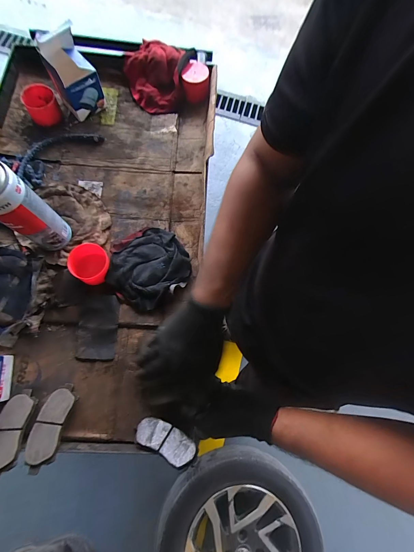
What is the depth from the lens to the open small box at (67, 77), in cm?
56.5
